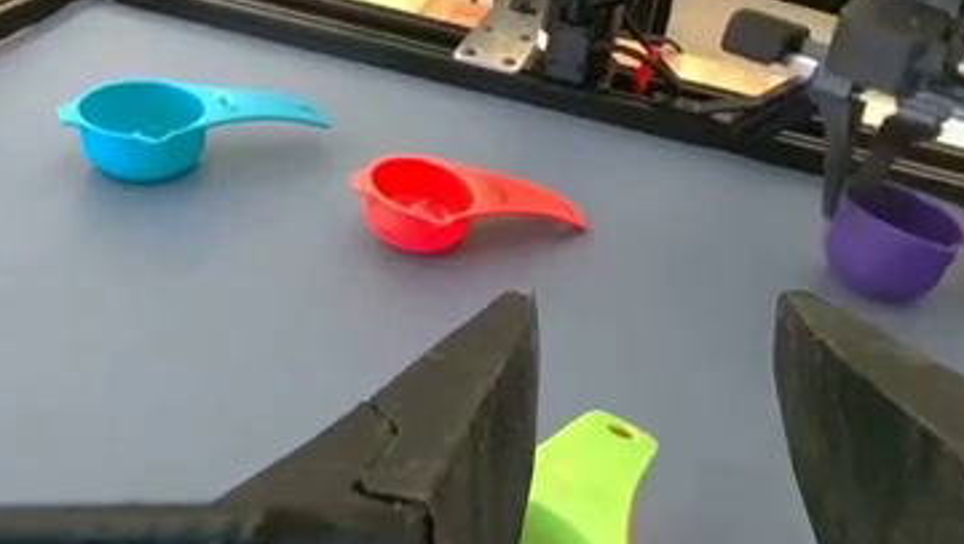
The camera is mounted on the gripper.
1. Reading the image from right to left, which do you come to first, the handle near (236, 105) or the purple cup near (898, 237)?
The purple cup
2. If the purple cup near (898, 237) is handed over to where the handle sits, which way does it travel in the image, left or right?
Left
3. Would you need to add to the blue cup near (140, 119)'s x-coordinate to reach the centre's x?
Yes
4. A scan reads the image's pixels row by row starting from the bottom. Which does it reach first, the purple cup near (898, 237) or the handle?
The purple cup
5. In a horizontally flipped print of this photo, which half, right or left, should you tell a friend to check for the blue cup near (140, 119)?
Right
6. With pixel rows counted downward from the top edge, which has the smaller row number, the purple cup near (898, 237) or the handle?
The handle
